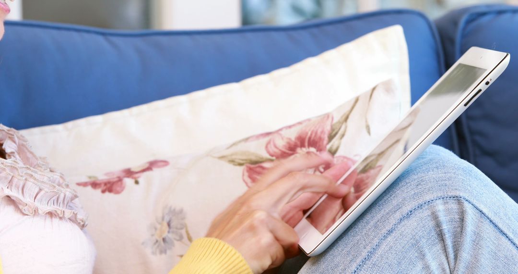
Are the camera and the point at (229, 75) separated by more than 60 cm?
(1) Yes (2) No
(1) Yes
Tell me the distance from the viewpoint to the white tablet at (400, 147).
(1) 65.6 cm (2) 14.9 cm (3) 7.1 cm (4) 31.2 cm
(1) 65.6 cm
Estimate how far from the lens the tablet screen at (396, 144) is.
(1) 213.3 cm (2) 67.4 cm (3) 98.9 cm (4) 145.2 cm
(2) 67.4 cm
how far is the white tablet at (400, 147) from the tablet screen at (396, 144) in real life
In centimeters, please.
1.7 cm
is the camera less than 200 cm away from the throw pillow at (227, 109)
(1) No (2) Yes
(2) Yes
How far away from the viewer does the point at (334, 139) sit?
(1) 75.5 cm (2) 145.7 cm (3) 281.1 cm (4) 542.2 cm
(1) 75.5 cm
